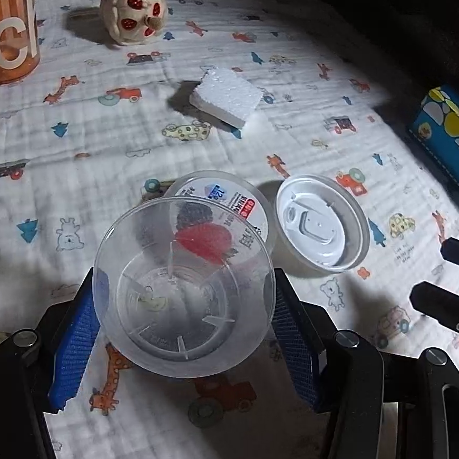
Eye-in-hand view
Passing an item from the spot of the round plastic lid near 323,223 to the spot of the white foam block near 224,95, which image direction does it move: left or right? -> left
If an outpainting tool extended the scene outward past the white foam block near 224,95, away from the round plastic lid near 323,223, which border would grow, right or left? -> left
